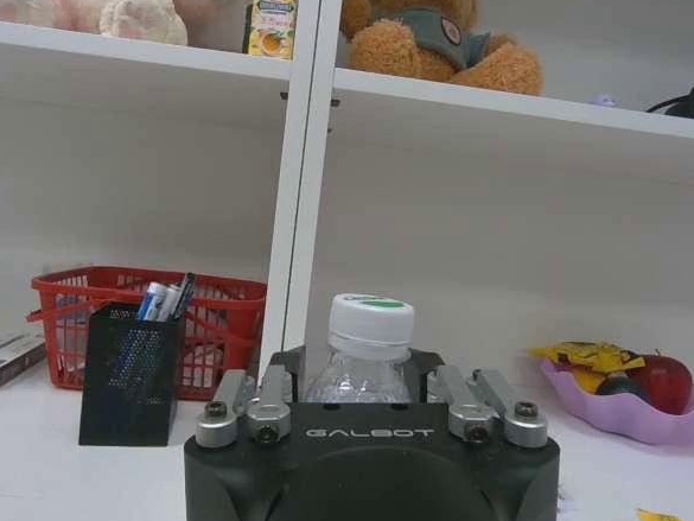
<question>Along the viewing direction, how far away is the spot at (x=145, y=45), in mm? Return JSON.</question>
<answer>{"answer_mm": 390}</answer>
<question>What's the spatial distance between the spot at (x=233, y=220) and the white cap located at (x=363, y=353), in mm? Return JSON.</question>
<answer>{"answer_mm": 497}</answer>
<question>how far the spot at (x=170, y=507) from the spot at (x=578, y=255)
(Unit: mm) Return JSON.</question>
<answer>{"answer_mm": 626}</answer>
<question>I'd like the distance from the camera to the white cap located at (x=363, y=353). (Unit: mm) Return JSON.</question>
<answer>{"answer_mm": 179}</answer>
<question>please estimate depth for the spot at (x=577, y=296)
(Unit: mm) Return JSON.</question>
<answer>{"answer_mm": 703}</answer>
